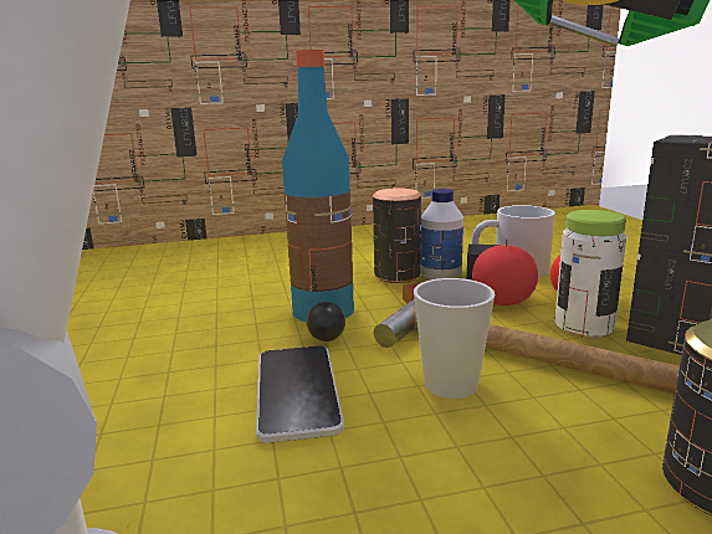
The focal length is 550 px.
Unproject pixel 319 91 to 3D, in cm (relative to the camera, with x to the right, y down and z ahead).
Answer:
(-3.9, -18.8, 58.2)

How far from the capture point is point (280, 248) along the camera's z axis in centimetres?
93.2

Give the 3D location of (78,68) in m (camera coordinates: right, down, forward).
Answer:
(-0.095, -0.068, 0.186)

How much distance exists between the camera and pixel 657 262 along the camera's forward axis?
53.6cm

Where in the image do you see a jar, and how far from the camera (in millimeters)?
[590, 273], 558 millimeters

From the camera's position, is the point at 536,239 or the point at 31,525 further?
the point at 536,239

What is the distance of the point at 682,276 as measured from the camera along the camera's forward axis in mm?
526

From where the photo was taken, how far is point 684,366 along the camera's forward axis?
351 millimetres

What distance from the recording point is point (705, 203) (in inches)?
19.58

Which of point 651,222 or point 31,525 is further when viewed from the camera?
point 651,222

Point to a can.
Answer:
(397, 235)

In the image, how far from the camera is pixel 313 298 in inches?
24.88

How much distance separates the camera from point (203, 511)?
0.366 metres

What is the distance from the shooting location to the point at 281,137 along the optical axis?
0.981 metres

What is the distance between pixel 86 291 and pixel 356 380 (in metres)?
0.458

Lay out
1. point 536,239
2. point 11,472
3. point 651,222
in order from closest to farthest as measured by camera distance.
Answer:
1. point 11,472
2. point 651,222
3. point 536,239

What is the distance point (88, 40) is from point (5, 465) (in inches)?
5.84

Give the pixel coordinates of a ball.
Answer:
(326,322)

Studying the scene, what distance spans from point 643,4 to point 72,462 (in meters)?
0.342

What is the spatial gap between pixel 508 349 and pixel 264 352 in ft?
0.809

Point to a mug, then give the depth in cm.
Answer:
(523, 231), 74.4 cm
